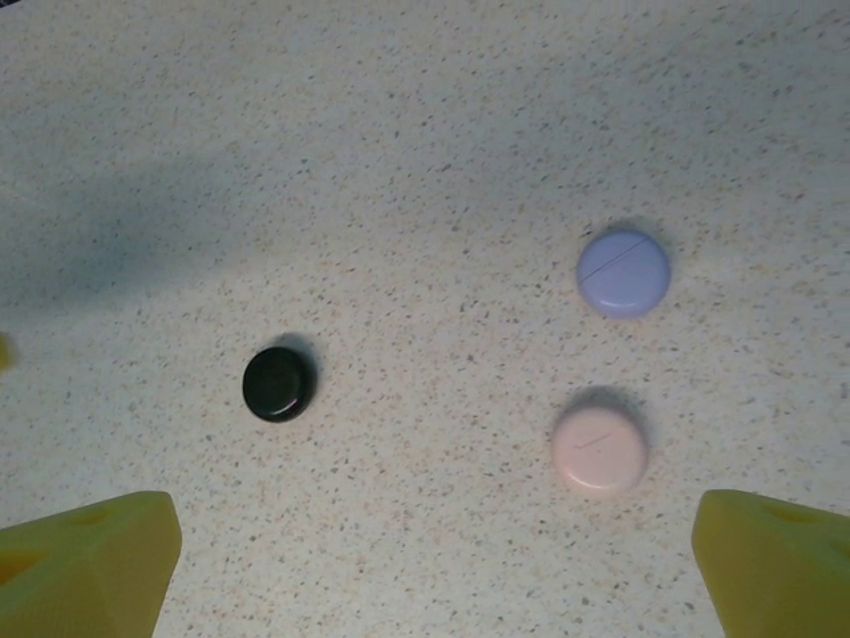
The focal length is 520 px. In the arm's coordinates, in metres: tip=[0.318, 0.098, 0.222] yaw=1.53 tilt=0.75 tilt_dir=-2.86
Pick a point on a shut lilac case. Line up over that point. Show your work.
Shut lilac case: at (622, 270)
Going straight down, the gripper lands at: (539, 472)
Error right in the image ≈ 0.052 m
Error up in the image ≈ 0.106 m
Image right, in the arm's axes = (cos(yaw), sin(yaw)) = (cos(1.53), sin(1.53)) = (0.041, 0.999)
Image up, in the arm's axes = (-sin(yaw), cos(yaw)) = (-0.999, 0.041)
Move = error right * image right + error up * image up = 0.052 * (0.041, 0.999) + 0.106 * (-0.999, 0.041) = (-0.104, 0.056) m
Target = tip + move = (0.318, 0.098) + (-0.104, 0.056) = (0.214, 0.154) m
Distance to move = sqrt((-0.104)^2 + 0.056^2) = 0.118 m
Already lined up (within 0.02 m)? 0.118 >= 0.02, so no
